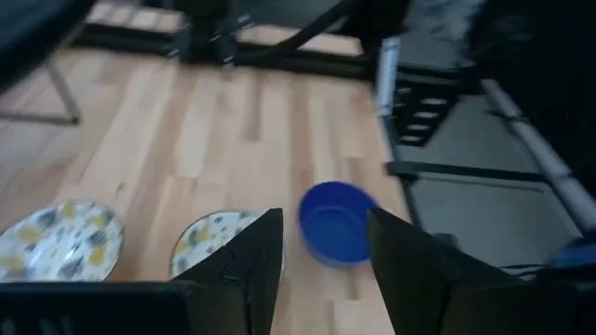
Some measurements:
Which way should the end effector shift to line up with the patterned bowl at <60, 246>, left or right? Left.
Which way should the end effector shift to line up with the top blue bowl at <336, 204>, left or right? Right.
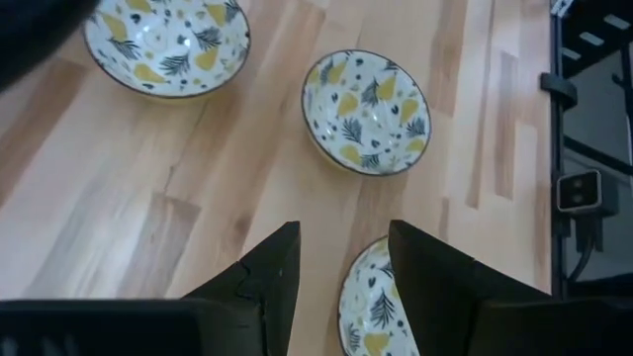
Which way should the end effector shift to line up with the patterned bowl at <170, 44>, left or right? Left.
